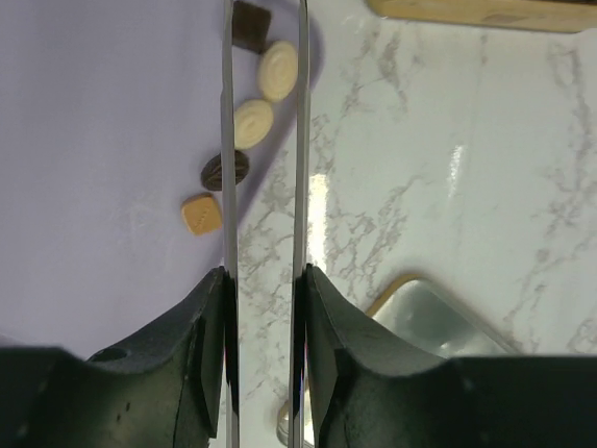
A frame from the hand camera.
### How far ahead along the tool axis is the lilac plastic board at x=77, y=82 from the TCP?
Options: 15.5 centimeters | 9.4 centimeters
15.5 centimeters

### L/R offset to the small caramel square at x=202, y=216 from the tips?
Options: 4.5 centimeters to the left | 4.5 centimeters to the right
4.5 centimeters to the left

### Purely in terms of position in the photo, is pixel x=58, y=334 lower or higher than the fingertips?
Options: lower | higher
lower

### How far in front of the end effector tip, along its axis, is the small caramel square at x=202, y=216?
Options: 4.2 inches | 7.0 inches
4.2 inches

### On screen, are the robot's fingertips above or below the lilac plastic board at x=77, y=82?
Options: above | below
below

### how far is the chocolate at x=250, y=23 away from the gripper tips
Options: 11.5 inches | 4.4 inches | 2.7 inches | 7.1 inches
7.1 inches

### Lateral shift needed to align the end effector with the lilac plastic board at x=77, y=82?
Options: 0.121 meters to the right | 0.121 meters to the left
0.121 meters to the left

